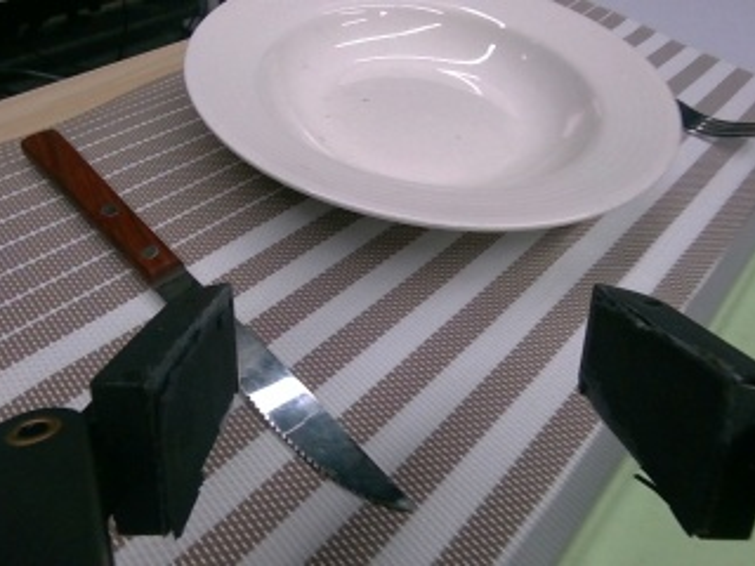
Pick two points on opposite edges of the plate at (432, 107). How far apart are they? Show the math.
Real span ≈ 19.2 cm
Edges: (201, 115), (678, 115)
Apparent span = 678 − 201 = 477 px
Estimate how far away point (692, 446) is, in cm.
7.2
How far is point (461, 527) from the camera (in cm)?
13.7
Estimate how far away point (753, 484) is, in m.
0.07
